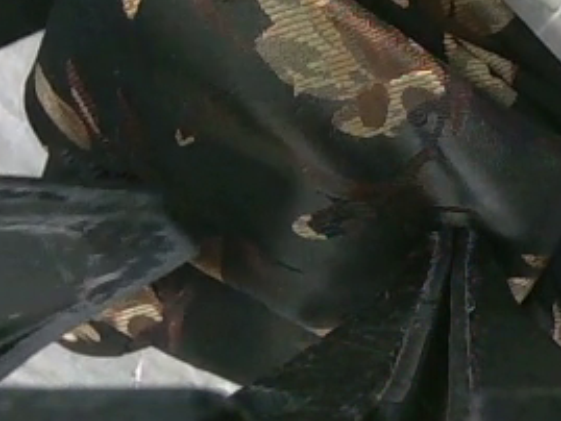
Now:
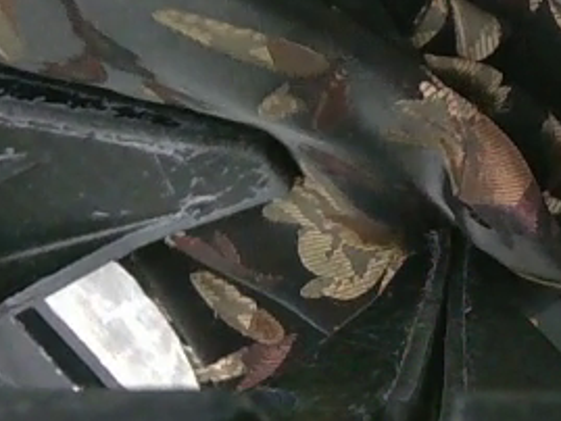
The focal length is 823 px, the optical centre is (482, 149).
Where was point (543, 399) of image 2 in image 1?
on the gripper
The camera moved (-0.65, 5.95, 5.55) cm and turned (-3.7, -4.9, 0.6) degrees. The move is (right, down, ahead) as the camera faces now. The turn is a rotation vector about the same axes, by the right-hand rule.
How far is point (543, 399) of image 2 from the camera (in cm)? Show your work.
In image 1: it moves with the camera, so can't triangulate
Depth by eye: about 3.4 cm
